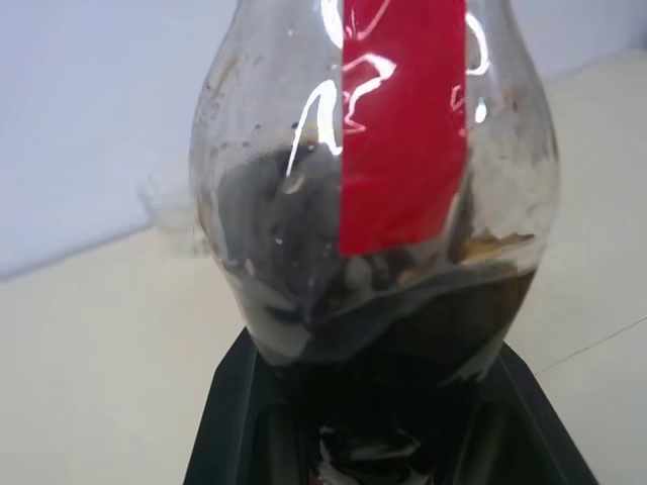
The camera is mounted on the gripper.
The z-distance from the camera to the point at [92, 235] is 48.9cm.
From where the picture was taken, the point at [202, 428] is about 6.3cm away.
The point at [202, 428] lies at a distance from the point at [206, 423] of about 0.1cm.
The point at [156, 227] is at a depth of 49.3cm.
The nearer to the camera, of the point at [206, 423] and the point at [11, 251], is the point at [206, 423].
